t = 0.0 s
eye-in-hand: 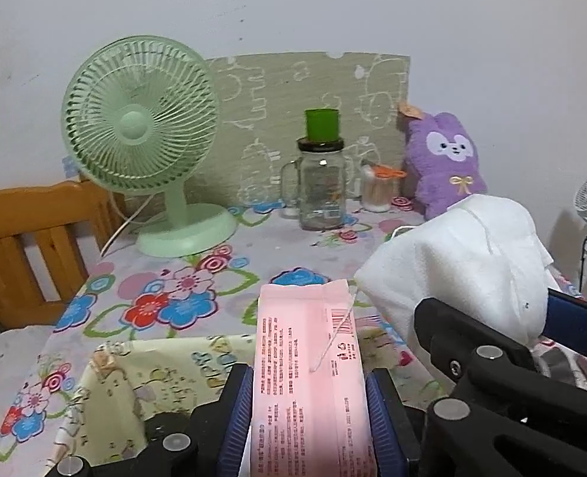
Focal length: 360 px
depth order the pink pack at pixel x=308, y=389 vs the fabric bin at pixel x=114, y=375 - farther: the fabric bin
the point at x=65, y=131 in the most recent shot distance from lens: 399 mm
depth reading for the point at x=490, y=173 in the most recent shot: 698 mm
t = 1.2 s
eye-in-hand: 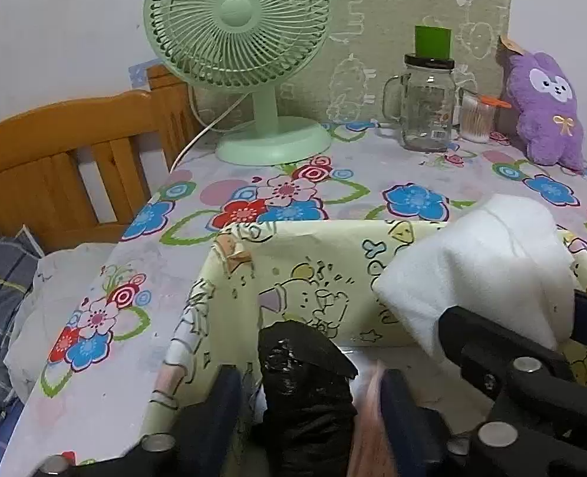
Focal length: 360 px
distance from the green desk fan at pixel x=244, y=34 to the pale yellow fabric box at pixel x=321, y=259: 296 mm
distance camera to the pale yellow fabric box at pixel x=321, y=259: 181 mm
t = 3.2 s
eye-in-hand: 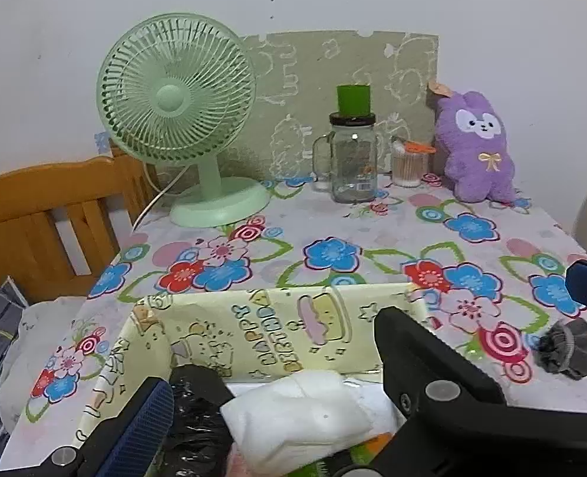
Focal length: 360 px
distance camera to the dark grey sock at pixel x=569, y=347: 233 mm
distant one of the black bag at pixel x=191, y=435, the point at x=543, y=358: the point at x=543, y=358
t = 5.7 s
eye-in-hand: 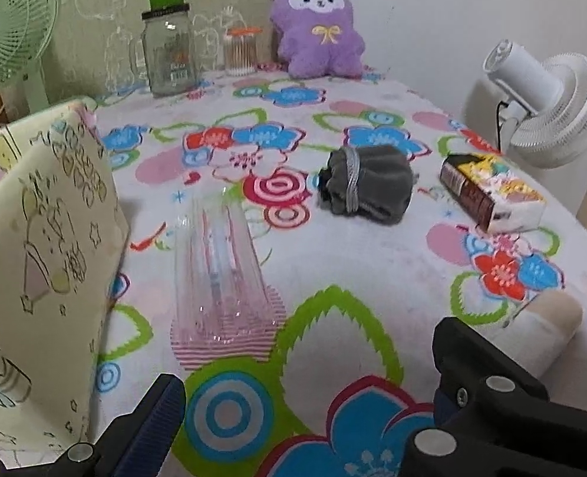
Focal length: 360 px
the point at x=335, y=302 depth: 177 mm
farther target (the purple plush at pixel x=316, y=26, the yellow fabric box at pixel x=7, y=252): the purple plush
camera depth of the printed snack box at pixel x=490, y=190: 212 mm
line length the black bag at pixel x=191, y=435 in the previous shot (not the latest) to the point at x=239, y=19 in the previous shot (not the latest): 635 mm
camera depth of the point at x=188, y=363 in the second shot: 119 mm
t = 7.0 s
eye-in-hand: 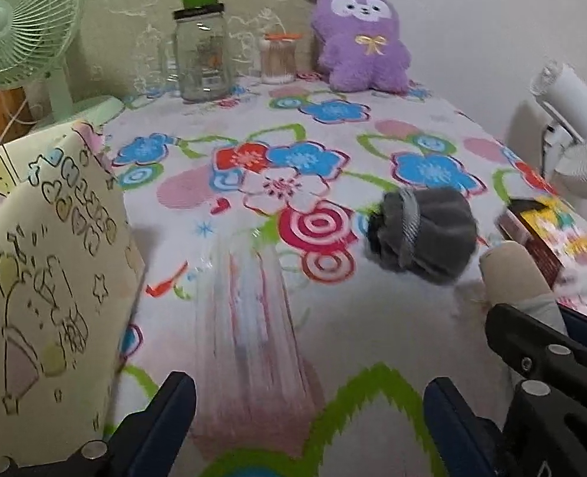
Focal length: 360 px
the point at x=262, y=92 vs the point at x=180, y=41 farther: the point at x=262, y=92
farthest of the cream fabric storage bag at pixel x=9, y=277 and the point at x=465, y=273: the point at x=465, y=273
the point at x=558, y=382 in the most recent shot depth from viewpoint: 67 mm
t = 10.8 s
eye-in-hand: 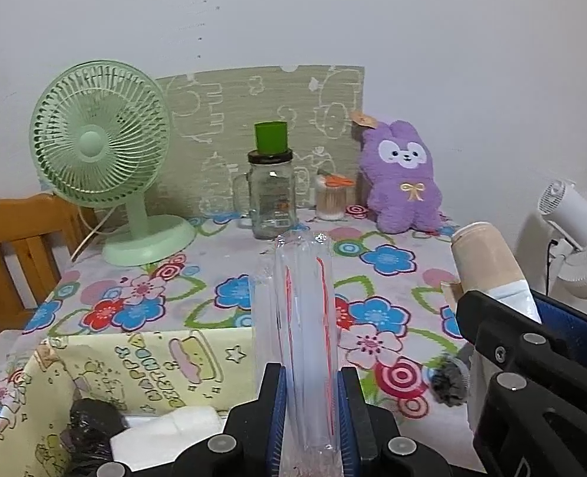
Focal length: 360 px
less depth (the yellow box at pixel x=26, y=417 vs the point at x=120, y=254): the yellow box at pixel x=26, y=417
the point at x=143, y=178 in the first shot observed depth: 448 mm
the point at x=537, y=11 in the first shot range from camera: 532 mm
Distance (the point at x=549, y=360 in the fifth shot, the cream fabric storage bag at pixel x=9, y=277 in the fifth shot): 152 mm
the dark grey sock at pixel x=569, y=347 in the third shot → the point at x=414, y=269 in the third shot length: 206 mm
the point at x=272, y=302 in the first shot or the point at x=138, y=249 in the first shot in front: the point at x=272, y=302 in the first shot
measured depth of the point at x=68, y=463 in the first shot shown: 56 mm
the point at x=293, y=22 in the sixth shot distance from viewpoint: 584 mm
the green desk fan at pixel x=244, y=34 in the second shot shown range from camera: 349 mm
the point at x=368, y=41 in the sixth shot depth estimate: 608 mm
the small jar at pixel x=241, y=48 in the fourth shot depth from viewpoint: 531 mm
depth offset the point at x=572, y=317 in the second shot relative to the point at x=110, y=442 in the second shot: -78 mm
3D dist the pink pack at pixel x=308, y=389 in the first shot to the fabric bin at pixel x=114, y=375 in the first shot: 169 mm
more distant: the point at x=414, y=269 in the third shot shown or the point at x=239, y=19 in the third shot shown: the point at x=239, y=19 in the third shot shown
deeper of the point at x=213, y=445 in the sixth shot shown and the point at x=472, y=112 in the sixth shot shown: the point at x=472, y=112 in the sixth shot shown
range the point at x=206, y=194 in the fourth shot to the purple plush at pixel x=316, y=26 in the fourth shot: 386 mm
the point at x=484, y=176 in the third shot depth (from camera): 543 mm
